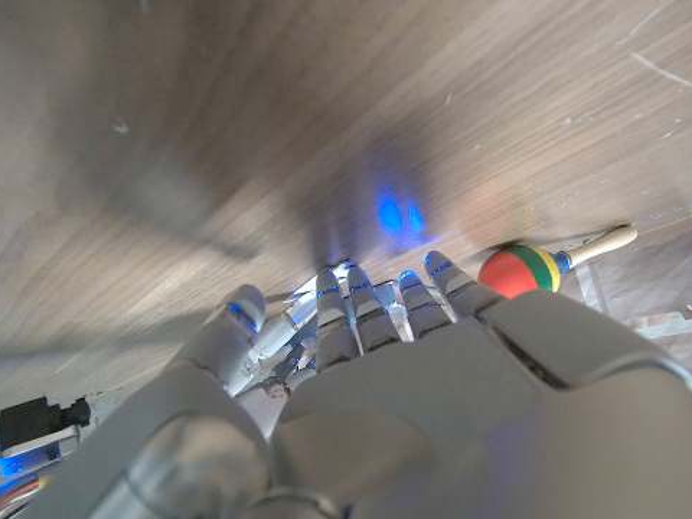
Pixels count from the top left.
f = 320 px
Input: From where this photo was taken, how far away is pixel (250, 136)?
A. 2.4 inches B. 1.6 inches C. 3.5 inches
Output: C
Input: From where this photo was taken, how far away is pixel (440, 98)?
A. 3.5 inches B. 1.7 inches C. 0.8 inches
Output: A
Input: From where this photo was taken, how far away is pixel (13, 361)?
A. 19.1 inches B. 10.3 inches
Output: B
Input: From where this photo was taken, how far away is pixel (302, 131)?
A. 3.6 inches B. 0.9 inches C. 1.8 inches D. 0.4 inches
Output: A
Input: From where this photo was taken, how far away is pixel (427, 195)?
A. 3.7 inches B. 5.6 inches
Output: B
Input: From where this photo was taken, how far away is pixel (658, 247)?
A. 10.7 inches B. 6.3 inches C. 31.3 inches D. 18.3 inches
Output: D
